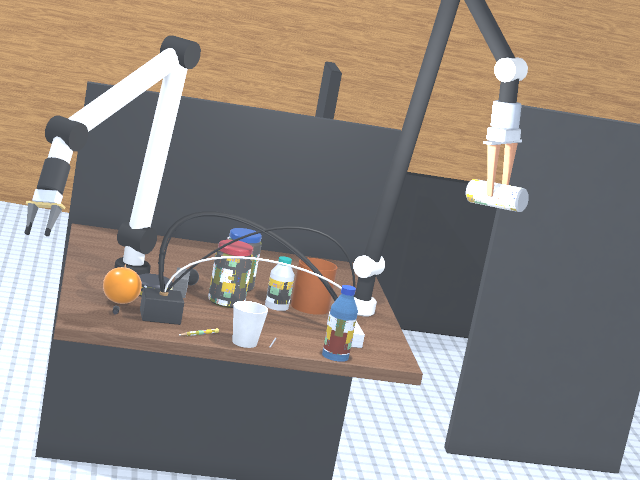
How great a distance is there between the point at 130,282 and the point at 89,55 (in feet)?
9.70

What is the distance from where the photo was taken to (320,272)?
329.7cm

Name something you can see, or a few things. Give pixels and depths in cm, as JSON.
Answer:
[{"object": "mug", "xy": [313, 288], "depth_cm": 340.0}, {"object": "bottle", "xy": [341, 326], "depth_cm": 312.6}]

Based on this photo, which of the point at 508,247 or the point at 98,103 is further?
the point at 508,247

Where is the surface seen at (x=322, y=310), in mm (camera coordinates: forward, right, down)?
(3425, 6, 163)

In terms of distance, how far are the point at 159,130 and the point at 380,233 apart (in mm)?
560

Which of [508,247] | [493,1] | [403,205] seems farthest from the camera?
[493,1]

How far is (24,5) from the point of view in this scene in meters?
5.95

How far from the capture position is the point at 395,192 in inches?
133.30

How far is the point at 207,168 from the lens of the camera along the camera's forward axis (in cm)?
376.2

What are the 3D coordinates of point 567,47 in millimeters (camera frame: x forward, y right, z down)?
(5980, 1002, -779)

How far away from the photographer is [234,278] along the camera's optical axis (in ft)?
10.92

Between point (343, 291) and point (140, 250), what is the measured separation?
537mm

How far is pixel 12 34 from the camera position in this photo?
19.609 ft

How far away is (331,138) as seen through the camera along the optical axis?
12.391 feet

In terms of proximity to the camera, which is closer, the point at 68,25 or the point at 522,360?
the point at 522,360

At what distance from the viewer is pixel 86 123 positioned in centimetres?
319.3

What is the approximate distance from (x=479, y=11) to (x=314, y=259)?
2.309 ft
